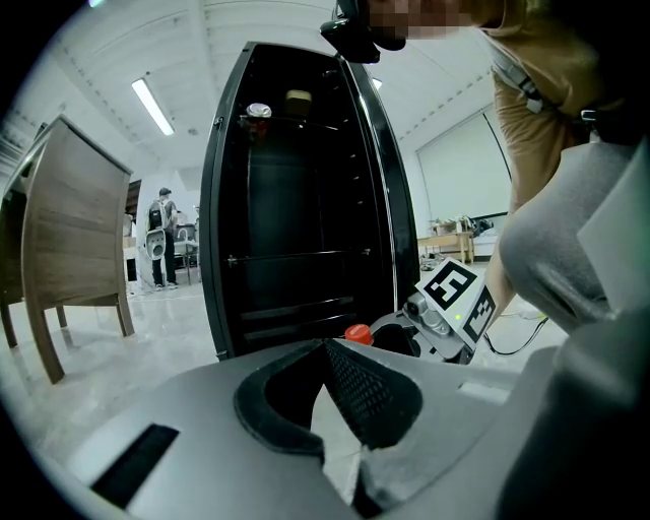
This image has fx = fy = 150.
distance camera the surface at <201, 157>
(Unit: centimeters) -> approx. 254.3 cm
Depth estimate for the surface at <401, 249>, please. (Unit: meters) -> approx. 0.336 m
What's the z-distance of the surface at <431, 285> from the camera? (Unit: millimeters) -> approx. 167 mm
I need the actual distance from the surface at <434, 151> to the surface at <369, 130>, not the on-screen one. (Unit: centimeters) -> approx. 413.7 cm
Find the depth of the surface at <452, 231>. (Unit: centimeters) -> approx. 230.4 cm
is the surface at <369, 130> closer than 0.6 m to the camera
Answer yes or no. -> yes
